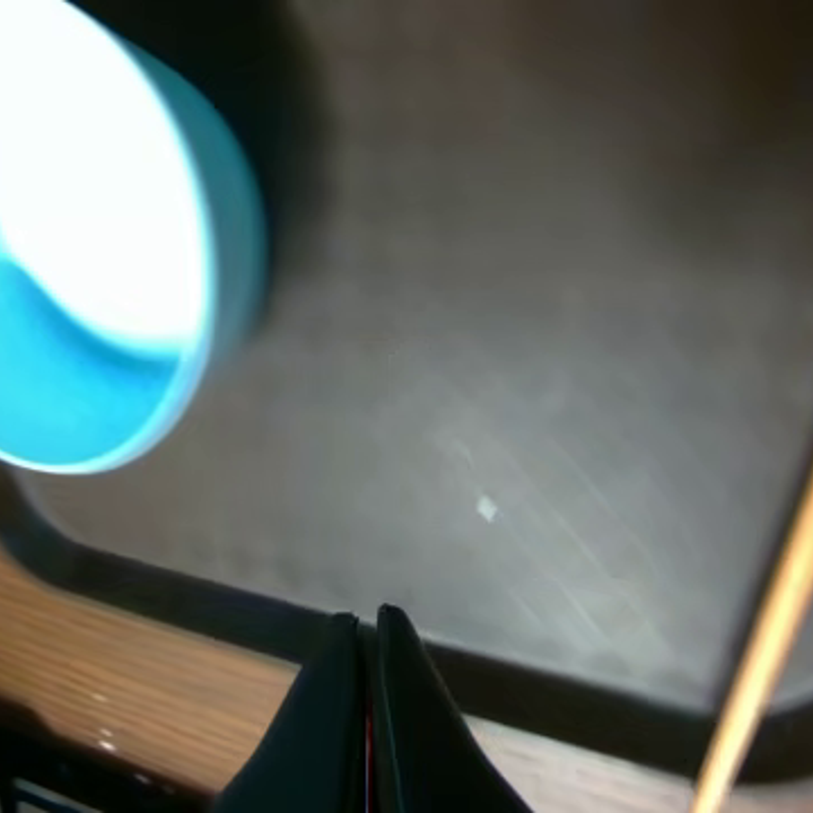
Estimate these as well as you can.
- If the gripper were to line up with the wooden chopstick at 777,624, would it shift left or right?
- right
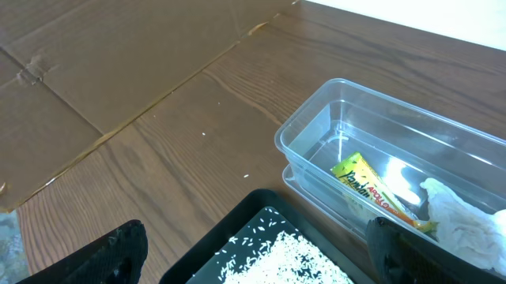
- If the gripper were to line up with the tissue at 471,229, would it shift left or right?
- right
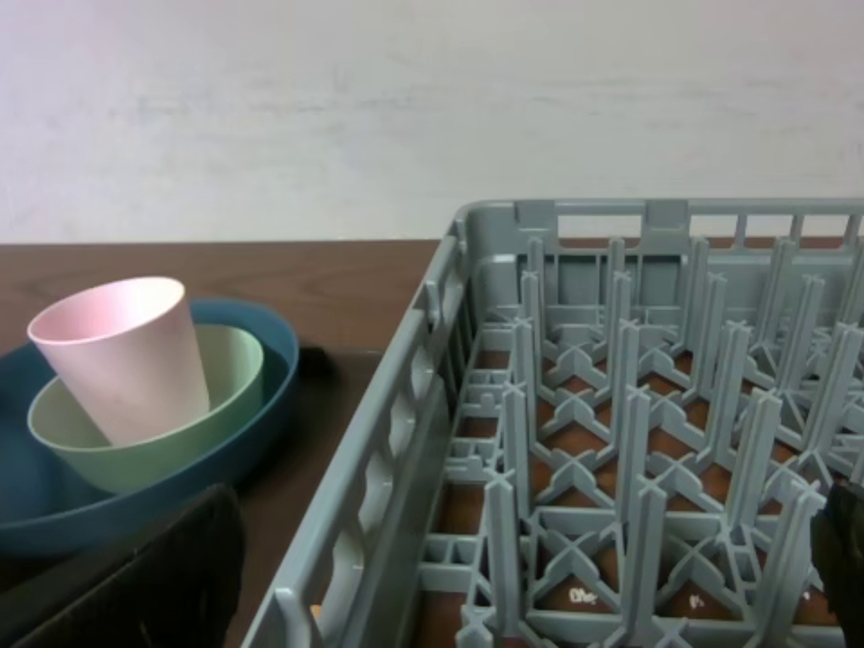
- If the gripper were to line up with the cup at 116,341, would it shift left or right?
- left
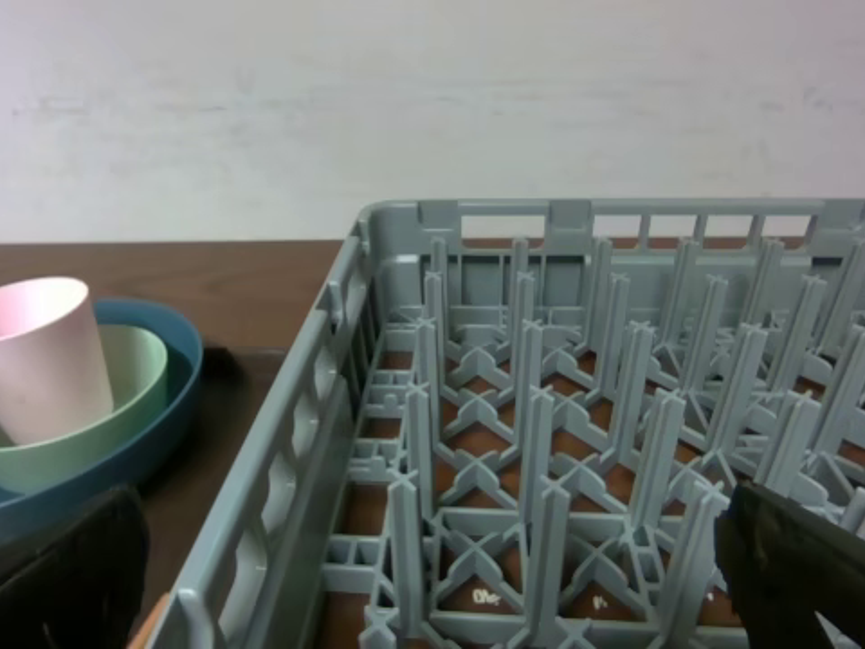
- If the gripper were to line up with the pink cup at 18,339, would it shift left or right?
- left
